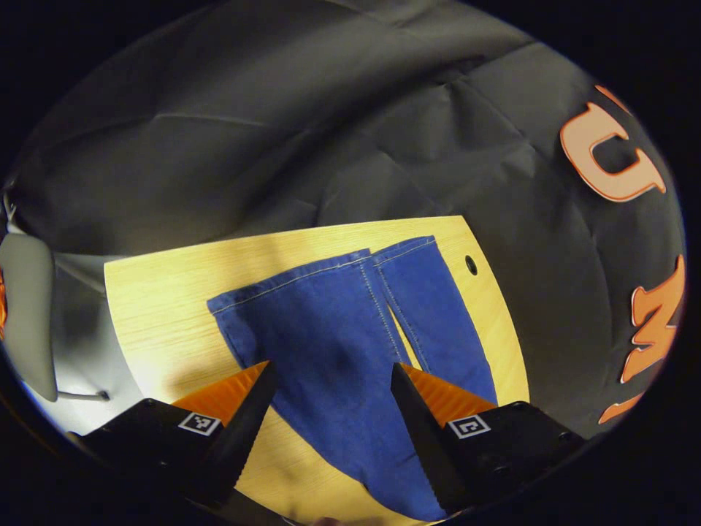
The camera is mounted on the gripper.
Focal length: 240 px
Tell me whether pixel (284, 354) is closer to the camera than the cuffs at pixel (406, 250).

yes

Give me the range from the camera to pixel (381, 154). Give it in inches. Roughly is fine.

Approximately 26 inches.

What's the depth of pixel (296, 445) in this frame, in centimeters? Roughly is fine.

Estimated at 14 centimeters.

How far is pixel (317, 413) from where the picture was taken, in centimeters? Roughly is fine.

About 16 centimeters.

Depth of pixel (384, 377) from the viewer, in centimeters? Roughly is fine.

Somewhere near 22 centimeters.

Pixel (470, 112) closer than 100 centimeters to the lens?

yes

